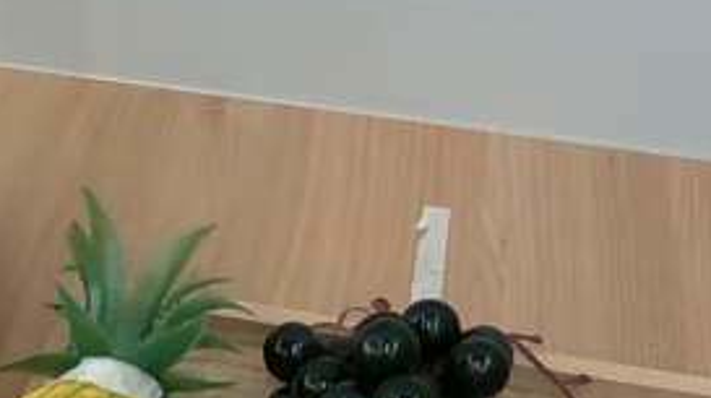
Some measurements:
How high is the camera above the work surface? Around 306 mm.
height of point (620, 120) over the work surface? Around 15 mm.
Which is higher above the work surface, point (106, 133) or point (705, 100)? Point (705, 100).
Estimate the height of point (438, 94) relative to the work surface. Around 16 mm.
